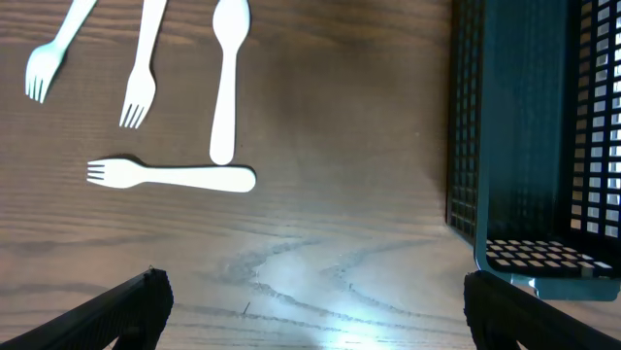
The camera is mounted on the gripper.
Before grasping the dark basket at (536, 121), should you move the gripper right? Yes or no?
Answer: Yes.
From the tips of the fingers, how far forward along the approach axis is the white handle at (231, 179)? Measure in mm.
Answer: Roughly 192 millimetres.
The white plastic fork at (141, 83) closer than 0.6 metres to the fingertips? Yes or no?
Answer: Yes.
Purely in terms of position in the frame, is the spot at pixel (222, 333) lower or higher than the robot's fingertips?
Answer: Lower.
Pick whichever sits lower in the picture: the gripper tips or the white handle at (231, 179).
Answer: The gripper tips.
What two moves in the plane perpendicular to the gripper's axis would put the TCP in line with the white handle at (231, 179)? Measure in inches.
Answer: Left by 3.0 inches and down by 2.4 inches.
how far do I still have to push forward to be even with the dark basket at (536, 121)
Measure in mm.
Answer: Roughly 212 millimetres.
